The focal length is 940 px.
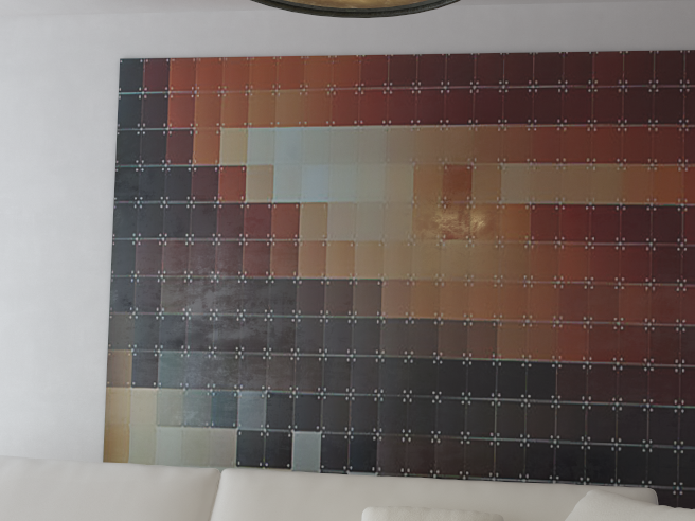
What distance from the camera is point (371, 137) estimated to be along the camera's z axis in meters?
3.56

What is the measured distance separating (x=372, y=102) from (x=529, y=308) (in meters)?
0.97

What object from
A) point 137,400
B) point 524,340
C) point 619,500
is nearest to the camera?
point 619,500

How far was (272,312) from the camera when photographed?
356 centimetres

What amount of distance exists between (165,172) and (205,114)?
0.88 feet

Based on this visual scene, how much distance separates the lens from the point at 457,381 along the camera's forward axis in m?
3.41

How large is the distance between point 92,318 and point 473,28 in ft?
6.02

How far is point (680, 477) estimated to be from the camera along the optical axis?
3.24m

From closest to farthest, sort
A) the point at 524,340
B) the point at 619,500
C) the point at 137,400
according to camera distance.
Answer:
the point at 619,500
the point at 524,340
the point at 137,400

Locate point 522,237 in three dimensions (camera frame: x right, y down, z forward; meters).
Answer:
(0.64, -0.08, 3.42)

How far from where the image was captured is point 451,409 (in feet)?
11.2

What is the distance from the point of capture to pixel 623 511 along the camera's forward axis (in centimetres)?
241

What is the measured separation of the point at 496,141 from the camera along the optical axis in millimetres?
3475

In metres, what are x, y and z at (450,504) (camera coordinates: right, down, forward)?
(0.30, 0.70, 2.66)

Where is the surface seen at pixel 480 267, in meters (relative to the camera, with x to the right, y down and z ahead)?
(0.49, 0.03, 3.44)

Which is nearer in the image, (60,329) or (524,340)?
(524,340)

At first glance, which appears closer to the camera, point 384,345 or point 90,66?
point 384,345

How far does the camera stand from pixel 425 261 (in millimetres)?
3478

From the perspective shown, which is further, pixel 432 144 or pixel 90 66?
pixel 90 66

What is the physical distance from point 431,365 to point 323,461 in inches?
21.2

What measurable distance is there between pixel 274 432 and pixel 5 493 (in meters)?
1.01

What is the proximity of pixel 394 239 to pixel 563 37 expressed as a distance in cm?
97

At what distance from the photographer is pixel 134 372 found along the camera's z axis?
3639 millimetres
